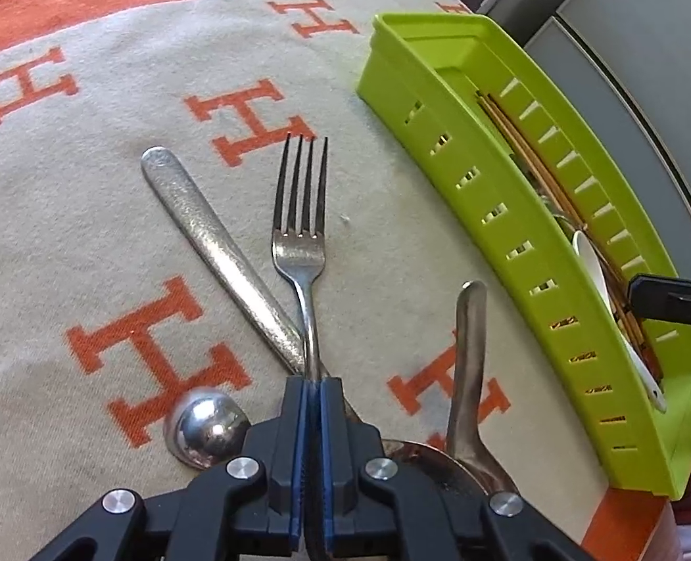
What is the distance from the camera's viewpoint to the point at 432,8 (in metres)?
0.288

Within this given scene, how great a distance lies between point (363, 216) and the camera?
0.172m

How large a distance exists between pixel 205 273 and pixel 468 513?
112mm

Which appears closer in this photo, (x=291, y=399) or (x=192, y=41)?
(x=291, y=399)

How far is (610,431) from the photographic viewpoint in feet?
0.554

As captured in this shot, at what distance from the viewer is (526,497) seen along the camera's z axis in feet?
0.509

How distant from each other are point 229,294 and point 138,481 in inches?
2.83

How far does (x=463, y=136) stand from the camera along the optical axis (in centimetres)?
16.6

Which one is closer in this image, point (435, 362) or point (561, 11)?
point (435, 362)

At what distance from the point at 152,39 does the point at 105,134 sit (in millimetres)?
69

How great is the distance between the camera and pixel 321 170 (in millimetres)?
173

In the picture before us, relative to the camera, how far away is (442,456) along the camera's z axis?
0.135m

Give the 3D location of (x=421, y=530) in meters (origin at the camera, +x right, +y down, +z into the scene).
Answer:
(0.015, 0.045, 0.063)

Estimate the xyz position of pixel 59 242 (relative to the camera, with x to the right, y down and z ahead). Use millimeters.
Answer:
(-101, -14, 118)

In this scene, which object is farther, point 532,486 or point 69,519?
point 532,486

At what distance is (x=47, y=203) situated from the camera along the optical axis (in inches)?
4.72

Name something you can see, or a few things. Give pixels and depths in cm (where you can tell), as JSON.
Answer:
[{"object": "green tray", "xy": [519, 259], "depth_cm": 17.6}, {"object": "steel fork", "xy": [300, 234], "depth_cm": 15.5}, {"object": "steel spoon", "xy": [204, 252], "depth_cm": 13.8}, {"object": "steel ladle-spoon", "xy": [467, 365]}]

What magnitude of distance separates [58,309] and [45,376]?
0.076ft
